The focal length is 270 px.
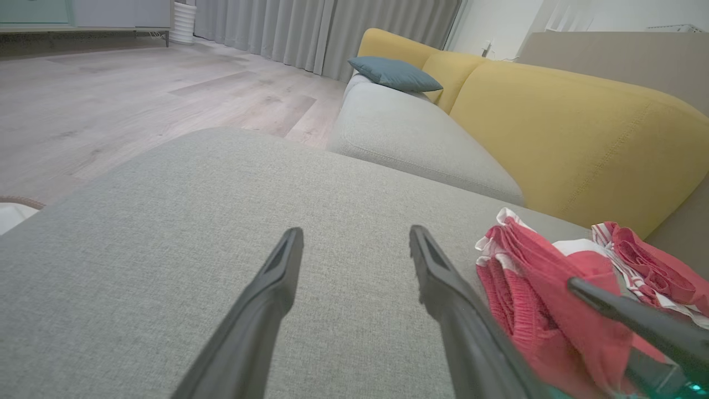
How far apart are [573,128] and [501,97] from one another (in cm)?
47.4

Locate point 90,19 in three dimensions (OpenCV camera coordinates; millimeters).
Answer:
(-1703, -1237, 1612)

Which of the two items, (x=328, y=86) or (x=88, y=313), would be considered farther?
(x=328, y=86)

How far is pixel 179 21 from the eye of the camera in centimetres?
256.1

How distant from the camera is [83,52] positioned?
65.57 inches

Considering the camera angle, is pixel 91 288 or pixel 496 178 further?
pixel 496 178

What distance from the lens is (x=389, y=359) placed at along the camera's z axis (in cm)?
20.0

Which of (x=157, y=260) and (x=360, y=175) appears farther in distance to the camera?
(x=360, y=175)

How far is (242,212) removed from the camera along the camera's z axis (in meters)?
0.279

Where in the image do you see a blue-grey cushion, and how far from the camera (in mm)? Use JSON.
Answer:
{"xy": [396, 73], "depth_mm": 1631}

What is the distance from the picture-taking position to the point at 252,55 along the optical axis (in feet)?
10.981

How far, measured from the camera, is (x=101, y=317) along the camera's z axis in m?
0.170

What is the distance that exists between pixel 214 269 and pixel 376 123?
0.677m

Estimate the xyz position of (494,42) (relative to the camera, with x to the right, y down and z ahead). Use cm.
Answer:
(104.7, -126.3, 197.7)

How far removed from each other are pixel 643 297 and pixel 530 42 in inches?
69.64

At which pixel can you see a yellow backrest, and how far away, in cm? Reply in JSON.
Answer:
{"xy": [581, 138], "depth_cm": 66.9}

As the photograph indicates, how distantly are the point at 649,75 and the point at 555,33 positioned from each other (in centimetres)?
71.7

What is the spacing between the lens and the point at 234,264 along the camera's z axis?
0.225 m

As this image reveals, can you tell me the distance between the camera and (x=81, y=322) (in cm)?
16.5
